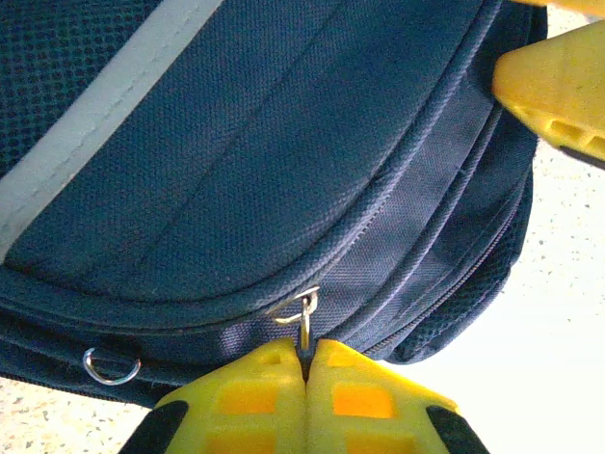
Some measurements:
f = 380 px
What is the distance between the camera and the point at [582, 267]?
Somewhere near 10.4in.
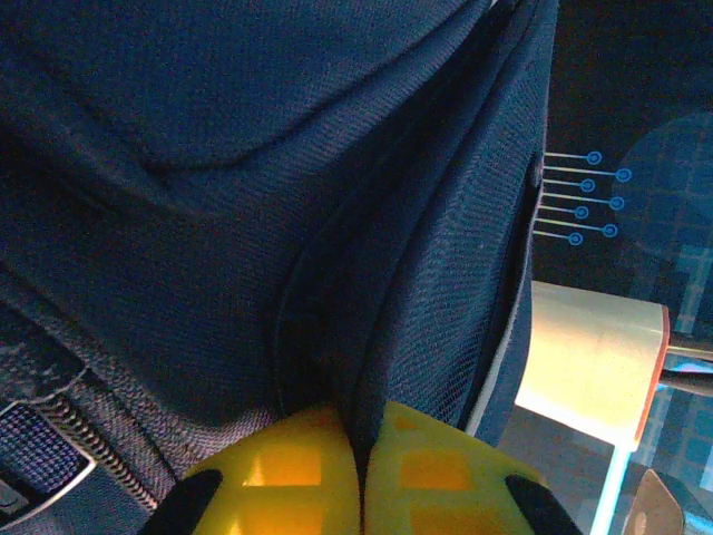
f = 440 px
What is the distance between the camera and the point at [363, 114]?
Somewhere near 3.3in.
